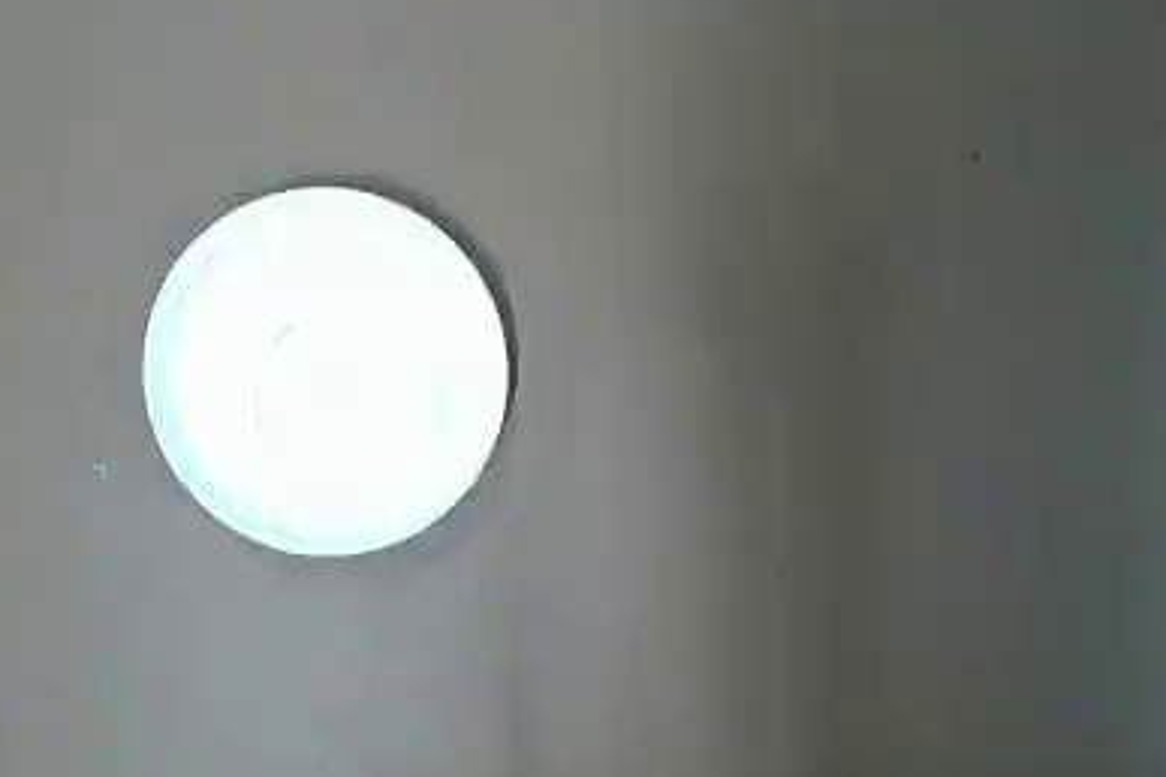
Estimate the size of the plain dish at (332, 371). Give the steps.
Physical span: about 18.7 cm
Opposite edges: (328, 185), (328, 555)
Span in the image = 555 - 185 = 370 px
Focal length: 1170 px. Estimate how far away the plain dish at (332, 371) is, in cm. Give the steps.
Depth = focal length * physical span / span in the image = 1170 * 18.7 / 370 = 59.1 cm
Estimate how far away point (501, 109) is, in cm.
58.0
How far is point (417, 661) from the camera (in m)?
0.62
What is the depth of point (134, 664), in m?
0.63
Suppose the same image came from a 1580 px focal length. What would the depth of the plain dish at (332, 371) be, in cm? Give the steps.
Depth = focal length * physical span / span in the image = 1580 * 18.7 / 370 = 79.9 cm
